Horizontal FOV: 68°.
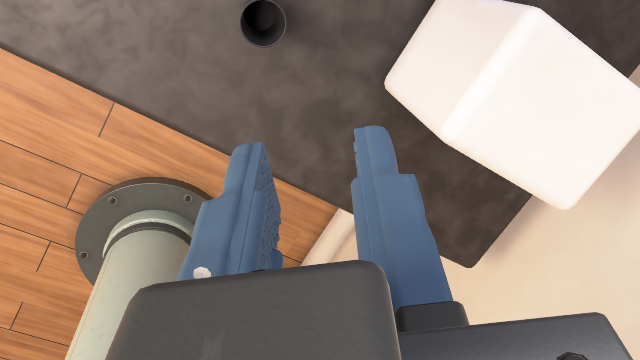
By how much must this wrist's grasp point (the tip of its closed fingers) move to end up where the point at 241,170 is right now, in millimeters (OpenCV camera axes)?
(-21, 0, -21)

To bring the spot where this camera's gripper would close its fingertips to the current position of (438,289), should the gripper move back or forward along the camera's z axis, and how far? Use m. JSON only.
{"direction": "back", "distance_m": 0.068}

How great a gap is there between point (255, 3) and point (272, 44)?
3.36 inches

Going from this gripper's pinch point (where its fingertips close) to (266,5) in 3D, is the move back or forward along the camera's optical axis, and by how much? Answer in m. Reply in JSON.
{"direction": "forward", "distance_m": 0.425}

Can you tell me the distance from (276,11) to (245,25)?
41mm

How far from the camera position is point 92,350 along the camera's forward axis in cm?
96.3

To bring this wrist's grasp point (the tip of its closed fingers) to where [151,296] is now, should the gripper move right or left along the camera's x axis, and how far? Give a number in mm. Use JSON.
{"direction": "left", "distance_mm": 18}

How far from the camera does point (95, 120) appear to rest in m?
1.343

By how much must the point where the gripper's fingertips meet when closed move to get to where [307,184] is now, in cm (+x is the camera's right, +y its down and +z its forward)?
(-1.7, 1.0, 55.2)

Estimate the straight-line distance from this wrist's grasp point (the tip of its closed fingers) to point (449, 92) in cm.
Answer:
36.6

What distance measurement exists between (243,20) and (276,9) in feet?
0.137

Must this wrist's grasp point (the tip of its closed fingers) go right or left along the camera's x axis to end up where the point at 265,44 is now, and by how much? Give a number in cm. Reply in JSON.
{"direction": "left", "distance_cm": 6.0}

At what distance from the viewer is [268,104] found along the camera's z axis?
25.46 inches

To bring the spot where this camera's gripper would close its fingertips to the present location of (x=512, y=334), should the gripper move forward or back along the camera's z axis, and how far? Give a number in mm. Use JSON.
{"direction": "back", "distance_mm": 89}

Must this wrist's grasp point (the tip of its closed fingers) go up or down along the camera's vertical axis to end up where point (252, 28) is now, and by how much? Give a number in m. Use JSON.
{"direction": "up", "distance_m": 0.186}

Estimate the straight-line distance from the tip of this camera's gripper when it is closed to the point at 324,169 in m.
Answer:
0.546

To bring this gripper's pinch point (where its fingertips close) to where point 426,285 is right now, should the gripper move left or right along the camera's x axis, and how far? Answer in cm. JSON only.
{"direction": "right", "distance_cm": 2.2}

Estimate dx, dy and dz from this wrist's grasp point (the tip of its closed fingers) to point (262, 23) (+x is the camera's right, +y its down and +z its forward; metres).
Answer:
(-0.070, -0.192, 0.433)

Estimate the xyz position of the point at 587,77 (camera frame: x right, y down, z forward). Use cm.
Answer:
(26.1, -10.0, 46.3)

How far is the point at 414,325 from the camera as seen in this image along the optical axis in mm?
83
